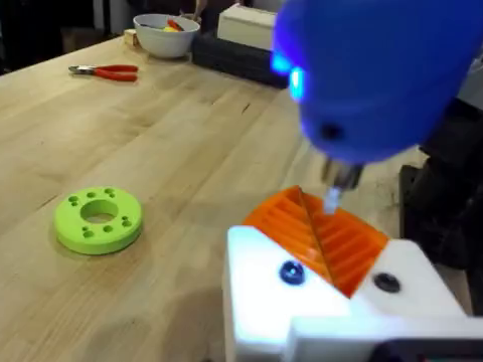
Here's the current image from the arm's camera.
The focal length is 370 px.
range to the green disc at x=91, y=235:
35.9 cm
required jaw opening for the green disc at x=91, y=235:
8.5 cm
